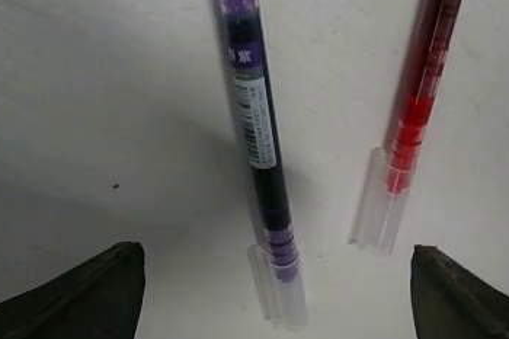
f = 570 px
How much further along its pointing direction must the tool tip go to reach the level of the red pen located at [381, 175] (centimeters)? About 5.1 cm along the axis.
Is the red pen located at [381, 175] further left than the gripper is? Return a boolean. False
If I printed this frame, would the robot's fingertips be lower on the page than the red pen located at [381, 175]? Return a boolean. True.
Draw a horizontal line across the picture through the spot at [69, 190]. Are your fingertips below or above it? In the picture, the fingertips are below the spot at [69, 190].
